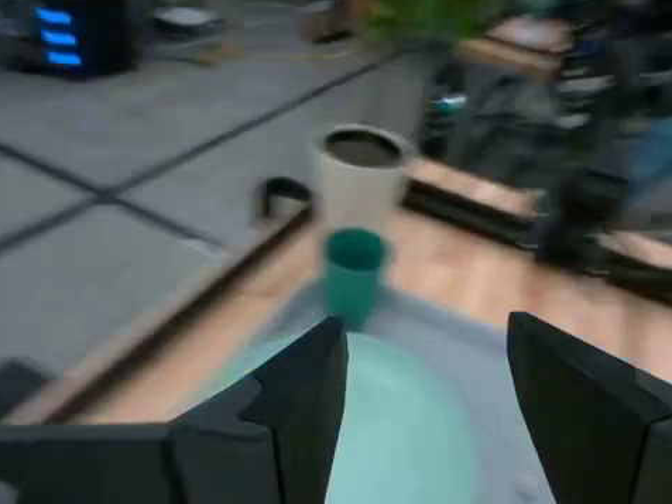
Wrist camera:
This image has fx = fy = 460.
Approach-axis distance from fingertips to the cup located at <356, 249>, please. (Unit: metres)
0.397
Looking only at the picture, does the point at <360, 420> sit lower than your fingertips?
yes
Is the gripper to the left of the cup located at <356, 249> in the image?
no
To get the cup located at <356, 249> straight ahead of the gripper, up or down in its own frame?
down
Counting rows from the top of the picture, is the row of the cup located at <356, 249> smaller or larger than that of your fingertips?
smaller
